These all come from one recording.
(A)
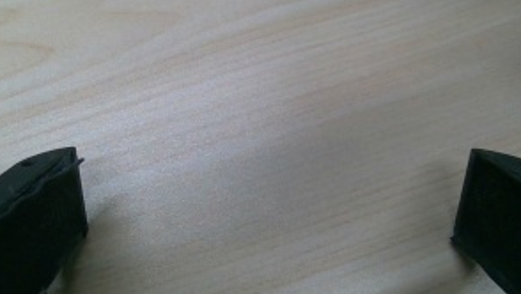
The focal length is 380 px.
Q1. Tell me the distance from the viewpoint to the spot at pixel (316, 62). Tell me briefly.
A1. 13.5 cm or so.

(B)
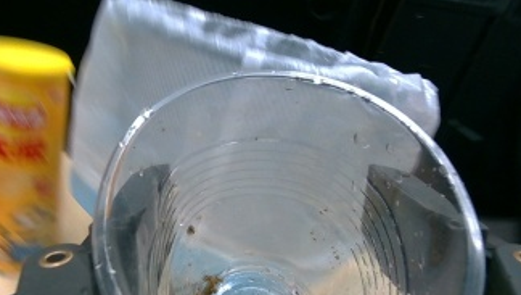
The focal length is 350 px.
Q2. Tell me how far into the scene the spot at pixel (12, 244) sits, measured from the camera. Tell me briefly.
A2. Estimated at 30.5 cm.

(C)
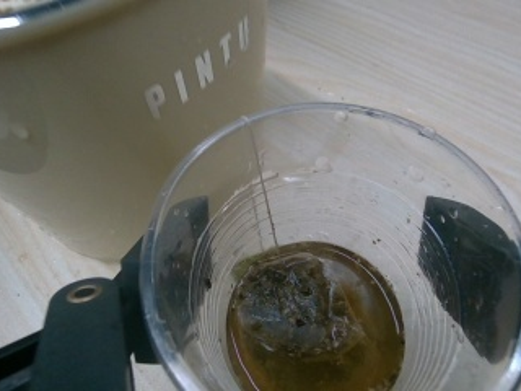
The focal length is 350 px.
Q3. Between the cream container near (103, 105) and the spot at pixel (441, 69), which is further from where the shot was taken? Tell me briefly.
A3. The spot at pixel (441, 69), I'd say.

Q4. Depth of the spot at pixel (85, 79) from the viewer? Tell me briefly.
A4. Around 9.4 cm.

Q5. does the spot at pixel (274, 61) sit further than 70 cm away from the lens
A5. no

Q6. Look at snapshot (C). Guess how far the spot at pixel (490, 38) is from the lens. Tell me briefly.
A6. Approximately 27.9 cm.

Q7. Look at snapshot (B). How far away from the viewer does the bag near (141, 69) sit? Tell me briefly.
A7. About 20.2 cm.

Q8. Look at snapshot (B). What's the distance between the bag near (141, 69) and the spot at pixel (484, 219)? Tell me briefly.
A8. Straight line: 245.0 cm.

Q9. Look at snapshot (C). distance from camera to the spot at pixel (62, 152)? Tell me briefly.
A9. 11.2 cm.

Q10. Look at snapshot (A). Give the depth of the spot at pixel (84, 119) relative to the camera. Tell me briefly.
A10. About 11.9 cm.

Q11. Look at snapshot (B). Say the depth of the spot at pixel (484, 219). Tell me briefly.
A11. 214.8 cm or so.

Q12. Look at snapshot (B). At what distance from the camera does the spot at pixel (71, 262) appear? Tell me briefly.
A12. About 6.6 cm from the camera.

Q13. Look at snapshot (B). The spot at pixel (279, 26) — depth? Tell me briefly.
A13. Maybe 154.6 cm.

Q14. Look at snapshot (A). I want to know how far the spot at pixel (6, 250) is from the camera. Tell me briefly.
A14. Roughly 6.1 cm.

